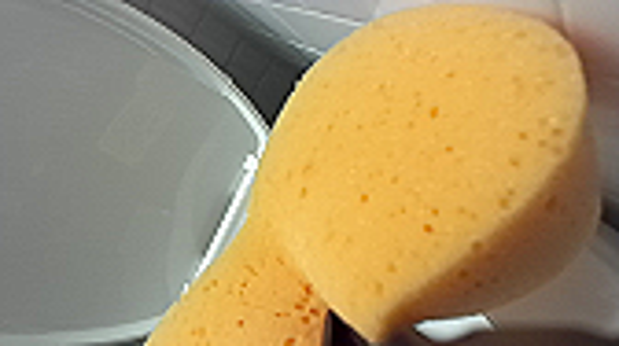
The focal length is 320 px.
[request] Less than 90 cm between the lens and point x=152, y=303?
Options: No | Yes
[reply] Yes
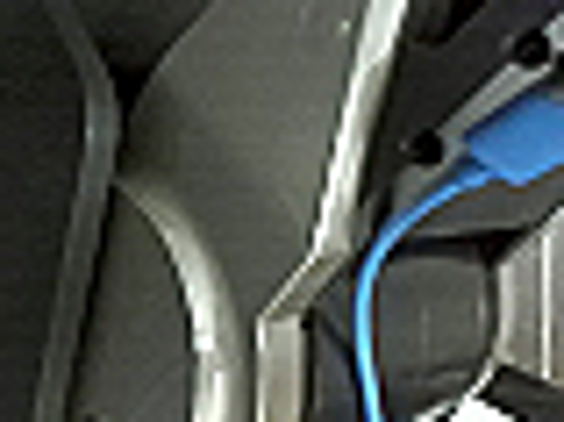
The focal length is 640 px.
[request] Less than 11 cm between the lens and point x=89, y=396?
Options: Yes | No
[reply] No
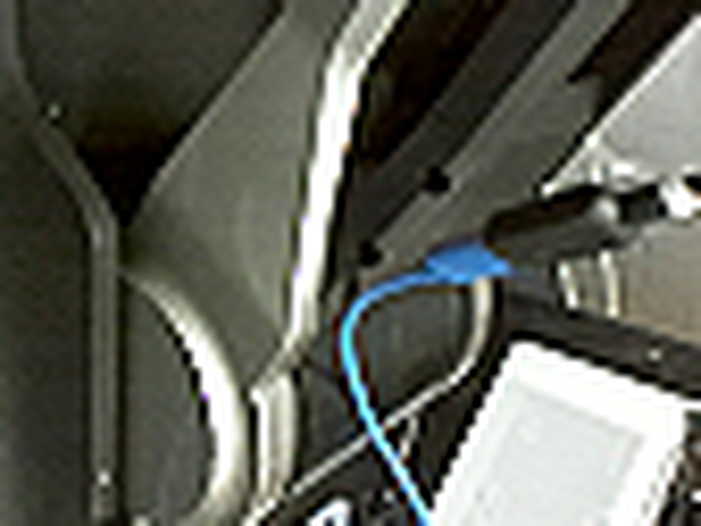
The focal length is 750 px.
[request] Less than 10 cm between the lens and point x=70, y=37?
Options: No | Yes
[reply] No
